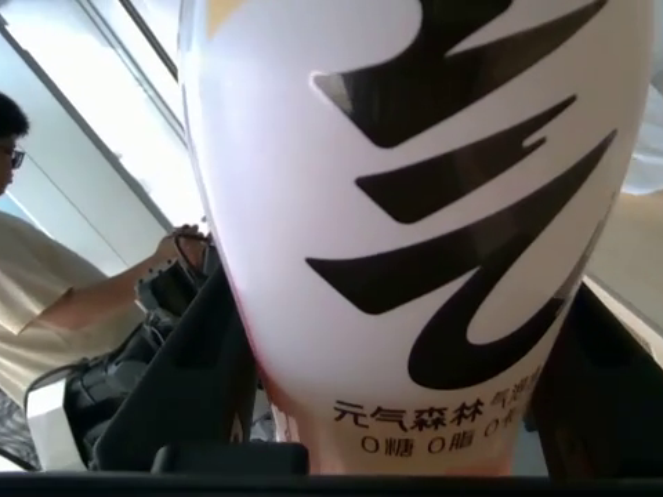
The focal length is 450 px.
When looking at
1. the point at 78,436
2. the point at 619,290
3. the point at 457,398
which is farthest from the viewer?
the point at 78,436

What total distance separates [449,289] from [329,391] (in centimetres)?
2.9

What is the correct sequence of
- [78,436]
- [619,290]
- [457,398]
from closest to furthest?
[457,398]
[619,290]
[78,436]

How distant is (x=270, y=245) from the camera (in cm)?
6.5

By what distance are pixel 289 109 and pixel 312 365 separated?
0.04 m

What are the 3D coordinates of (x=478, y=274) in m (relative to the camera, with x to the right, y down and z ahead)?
(0.021, 0.004, 0.063)

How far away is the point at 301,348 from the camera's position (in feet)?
0.24

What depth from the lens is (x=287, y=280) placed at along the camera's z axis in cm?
6.7

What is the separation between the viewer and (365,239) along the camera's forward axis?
6.0cm

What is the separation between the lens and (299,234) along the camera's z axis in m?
0.06

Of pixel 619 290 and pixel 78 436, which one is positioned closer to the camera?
pixel 619 290

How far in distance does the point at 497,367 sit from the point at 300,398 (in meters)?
0.04

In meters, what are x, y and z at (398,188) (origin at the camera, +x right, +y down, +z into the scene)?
(0.008, -0.007, 0.056)

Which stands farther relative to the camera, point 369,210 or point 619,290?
point 619,290

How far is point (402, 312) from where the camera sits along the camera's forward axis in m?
0.07

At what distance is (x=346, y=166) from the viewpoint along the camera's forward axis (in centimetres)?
5.5

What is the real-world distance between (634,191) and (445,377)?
368 mm

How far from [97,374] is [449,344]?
592 millimetres

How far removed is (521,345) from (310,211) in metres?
0.04

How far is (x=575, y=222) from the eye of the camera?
2.45 inches

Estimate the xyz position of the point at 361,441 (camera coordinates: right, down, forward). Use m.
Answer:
(0.006, 0.035, 0.083)

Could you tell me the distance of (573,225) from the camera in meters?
0.06

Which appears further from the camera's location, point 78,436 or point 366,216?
point 78,436
